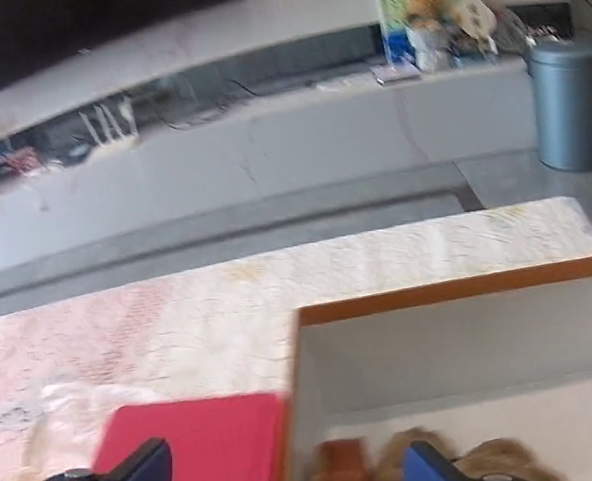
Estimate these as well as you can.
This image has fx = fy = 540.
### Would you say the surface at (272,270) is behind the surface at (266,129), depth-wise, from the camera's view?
No

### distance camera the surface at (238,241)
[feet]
5.5 feet

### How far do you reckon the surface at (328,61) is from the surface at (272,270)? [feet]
4.7 feet

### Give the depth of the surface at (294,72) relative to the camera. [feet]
6.3 feet

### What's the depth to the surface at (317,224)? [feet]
5.4 feet

